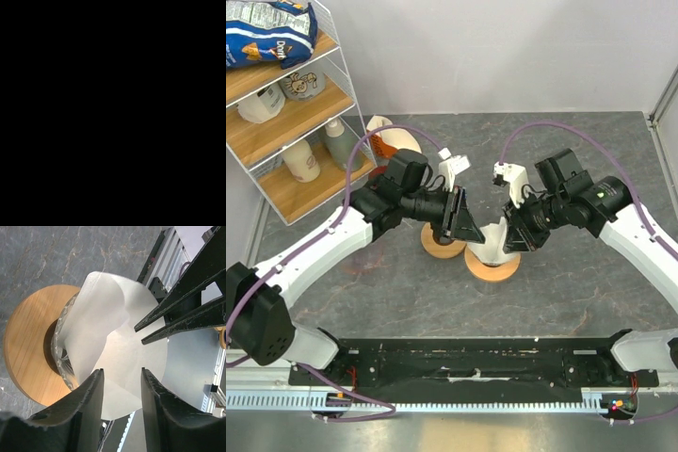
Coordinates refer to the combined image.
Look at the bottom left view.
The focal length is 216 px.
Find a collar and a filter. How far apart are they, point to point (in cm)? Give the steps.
Collar: at (27, 351), depth ≈ 17.8 cm
Filter: at (124, 351), depth ≈ 18.5 cm
Gap in the image plane ≈ 8.0 cm
Depth gap = 18.5 − 17.8 = 0.7 cm
Total distance = √(gap in the image plane² + depth gap²) = √(8.0² + 0.7²) = 8.0 cm
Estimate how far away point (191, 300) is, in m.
0.154
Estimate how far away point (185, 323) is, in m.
0.150
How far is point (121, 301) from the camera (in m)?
0.142
